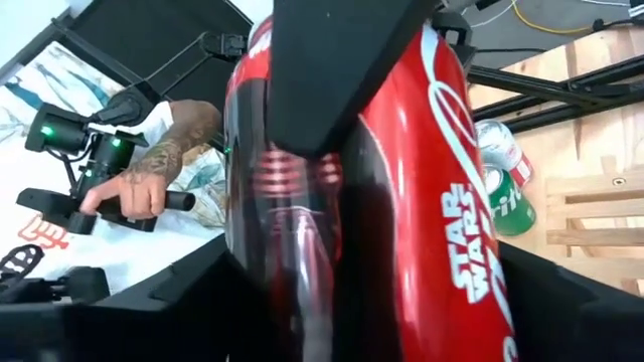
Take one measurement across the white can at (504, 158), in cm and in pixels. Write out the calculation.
Physical size: about 12.0 cm
Opposite edges: (480, 121), (522, 186)
Size in the image = sqrt((522 - 480)^2 + (186 - 121)^2) = 77 px
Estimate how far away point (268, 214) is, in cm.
7.2
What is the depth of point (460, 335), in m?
0.06
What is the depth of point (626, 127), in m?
0.47
